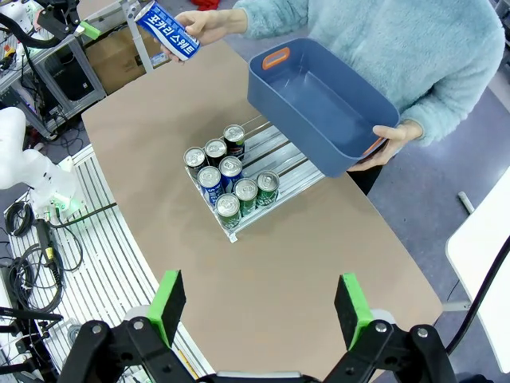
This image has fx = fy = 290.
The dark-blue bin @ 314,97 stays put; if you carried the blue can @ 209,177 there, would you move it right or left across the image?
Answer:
right
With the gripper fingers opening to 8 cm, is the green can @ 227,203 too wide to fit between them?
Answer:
no
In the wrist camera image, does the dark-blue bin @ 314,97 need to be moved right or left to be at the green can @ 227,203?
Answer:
left
